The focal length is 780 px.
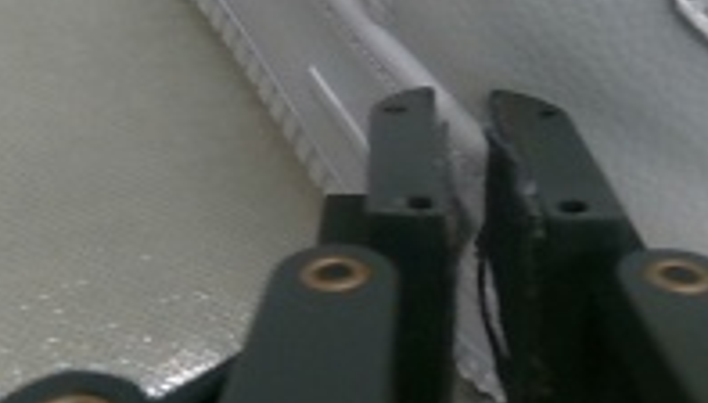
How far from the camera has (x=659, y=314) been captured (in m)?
0.070

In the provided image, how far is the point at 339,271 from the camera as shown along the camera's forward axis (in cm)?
7.9

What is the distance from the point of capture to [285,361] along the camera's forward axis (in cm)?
6.6

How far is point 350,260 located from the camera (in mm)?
80

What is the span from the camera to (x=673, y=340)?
67mm
